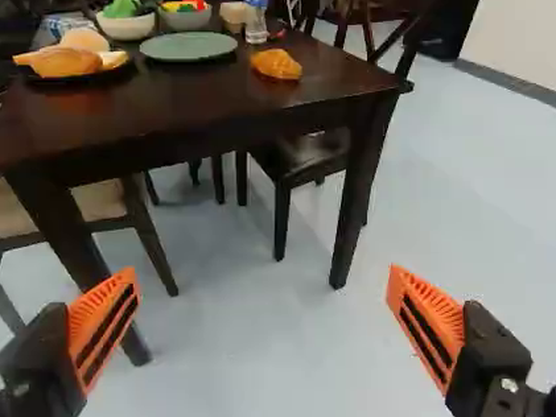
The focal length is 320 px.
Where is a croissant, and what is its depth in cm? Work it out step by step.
Position in the image: (276, 64)
Edge pixels: (276, 48), (276, 81)
Span in pixels = 81 − 48 = 33 px
Physical span ≈ 7.1 cm
Depth = focal length × physical span / span in pixels = 320 × 7.1 / 33 = 68.8 cm
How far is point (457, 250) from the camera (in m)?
1.24
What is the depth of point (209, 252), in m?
1.22
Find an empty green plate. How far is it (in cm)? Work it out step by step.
Position in the image: (188, 48)
Edge pixels: (140, 47), (237, 47)
Span in pixels = 237 − 140 = 97 px
Physical span ≈ 25.1 cm
Depth = focal length × physical span / span in pixels = 320 × 25.1 / 97 = 82.8 cm
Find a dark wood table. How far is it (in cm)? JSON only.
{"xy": [205, 120], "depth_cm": 53.6}
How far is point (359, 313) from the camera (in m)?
1.02
